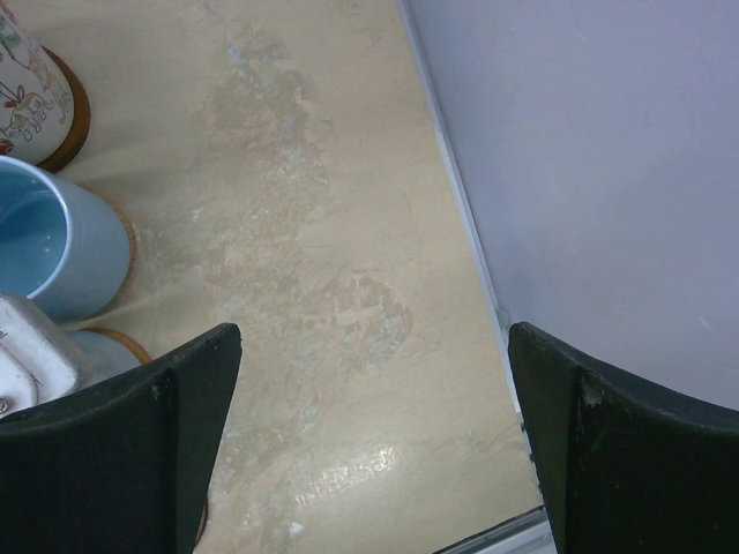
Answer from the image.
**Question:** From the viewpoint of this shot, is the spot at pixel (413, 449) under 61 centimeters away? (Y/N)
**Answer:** Y.

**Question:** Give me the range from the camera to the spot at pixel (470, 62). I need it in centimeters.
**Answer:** Approximately 38 centimeters.

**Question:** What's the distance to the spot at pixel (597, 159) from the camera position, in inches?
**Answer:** Approximately 11 inches.

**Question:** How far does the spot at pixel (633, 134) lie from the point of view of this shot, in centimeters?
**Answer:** Approximately 26 centimeters.

